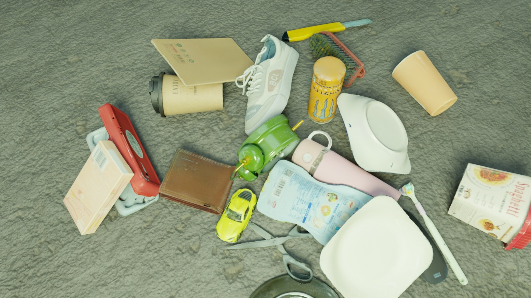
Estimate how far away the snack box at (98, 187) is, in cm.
66.9
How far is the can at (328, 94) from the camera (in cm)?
73.4
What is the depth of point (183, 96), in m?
0.735
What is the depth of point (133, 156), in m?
0.671
